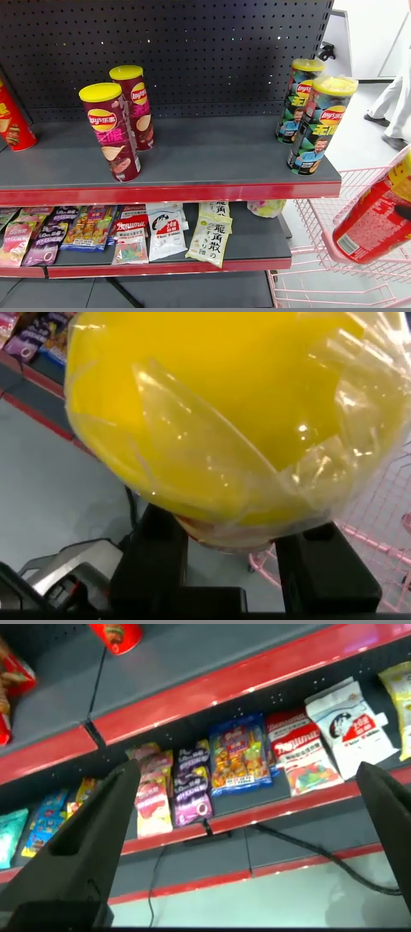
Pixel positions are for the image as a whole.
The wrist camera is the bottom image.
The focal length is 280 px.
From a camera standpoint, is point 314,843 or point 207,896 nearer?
point 314,843

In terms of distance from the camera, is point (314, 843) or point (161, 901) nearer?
point (314, 843)

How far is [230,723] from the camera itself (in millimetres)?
821

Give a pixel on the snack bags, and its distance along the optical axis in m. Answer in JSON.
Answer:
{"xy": [238, 752], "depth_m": 0.763}

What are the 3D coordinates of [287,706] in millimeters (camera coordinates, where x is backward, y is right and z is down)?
(-805, 238, -206)

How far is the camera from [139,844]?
821 mm

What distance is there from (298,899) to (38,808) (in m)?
0.995

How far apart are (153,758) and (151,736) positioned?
0.237ft

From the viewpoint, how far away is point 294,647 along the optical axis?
1.094 ft

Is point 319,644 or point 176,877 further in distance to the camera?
point 176,877

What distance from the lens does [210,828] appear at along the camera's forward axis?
0.755 m

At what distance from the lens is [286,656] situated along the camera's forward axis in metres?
0.341

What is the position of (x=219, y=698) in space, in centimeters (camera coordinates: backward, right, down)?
(-37.8, 2.0, -10.5)

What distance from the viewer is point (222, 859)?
1087mm

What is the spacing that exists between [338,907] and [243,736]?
2.200ft

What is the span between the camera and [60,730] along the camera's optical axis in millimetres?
447

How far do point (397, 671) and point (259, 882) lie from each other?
81.8cm

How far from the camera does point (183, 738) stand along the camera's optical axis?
0.891m
